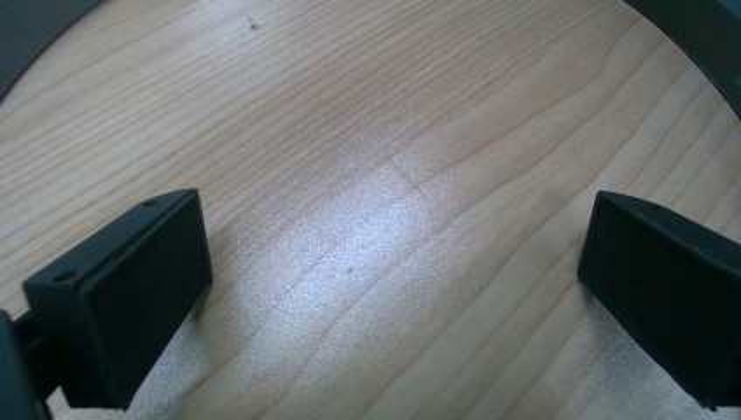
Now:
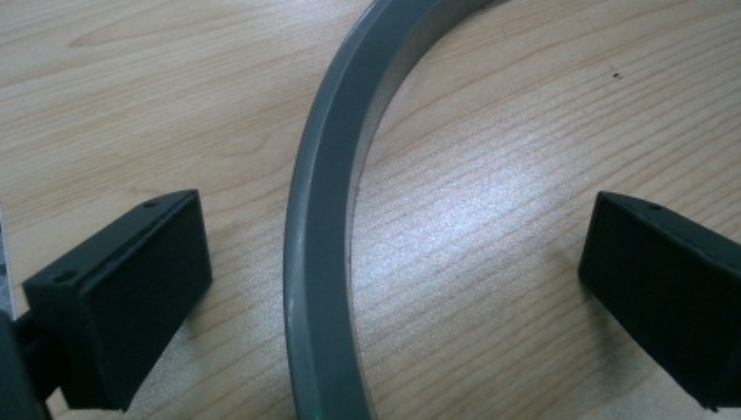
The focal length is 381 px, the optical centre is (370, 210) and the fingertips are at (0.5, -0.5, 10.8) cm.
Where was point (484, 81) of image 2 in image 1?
[120, 53]
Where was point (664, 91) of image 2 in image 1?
[297, 34]
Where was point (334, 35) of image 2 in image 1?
out of view
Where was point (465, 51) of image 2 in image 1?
[106, 27]
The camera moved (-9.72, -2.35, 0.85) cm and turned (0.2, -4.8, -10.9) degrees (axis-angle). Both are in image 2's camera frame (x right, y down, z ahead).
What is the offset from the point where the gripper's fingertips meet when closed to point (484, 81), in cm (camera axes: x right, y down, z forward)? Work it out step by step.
Match in image 1: (120, 53)
Lens distortion: small
Corrected for the turn = (120, 53) rotated by (-0.2, 4.8, 10.9) degrees = (195, 22)
Shift in x = 195 - 484 = -289 px
Pixels from centre = 195 - 370 = -175 px
Depth = (focal length * move right - pixels from centre * move ahead) / shift = (381 * (-9.72) - (-175) * 0.85) / (-289) = (-3703.32 - (-148.75)) / (-289) = -3554.57 / (-289) = 12.3 cm
Right of the camera = (x - centre x) * depth / focal length = (484 - 370) * 12.3 / 381 = 3.7 cm
Down from the camera = (y - centre y) * depth / focal length = (81 - 210) * 12.3 / 381 = -4.2 cm
From the fingertips = (right, down, depth) - fingertips = (3.7, -4.2, 12.3) - (0.5, -0.5, 10.8) = (3.2, -3.7, 1.5) cm
Between the fingers? no
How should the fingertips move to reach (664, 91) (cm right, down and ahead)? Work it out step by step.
Match in image 1: (297, 34)
Lens distortion: small
Corrected for the turn = (297, 34) rotated by (-0.2, 4.8, 10.9) degrees = (363, 30)
Shift in x = 363 - 664 = -301 px
Pixels from centre = 363 - 370 = -7 px
Depth = (focal length * move right - pixels from centre * move ahead) / shift = (381 * (-9.72) - (-7) * 0.85) / (-301) = (-3703.32 - (-5.95)) / (-301) = -3697.37 / (-301) = 12.3 cm
Right of the camera = (x - centre x) * depth / focal length = (664 - 370) * 12.3 / 381 = 9.5 cm
Down from the camera = (y - centre y) * depth / focal length = (91 - 210) * 12.3 / 381 = -3.8 cm
From the fingertips = (right, down, depth) - fingertips = (9.5, -3.8, 12.3) - (0.5, -0.5, 10.8) = (9.0, -3.3, 1.5) cm
Between the fingers? no
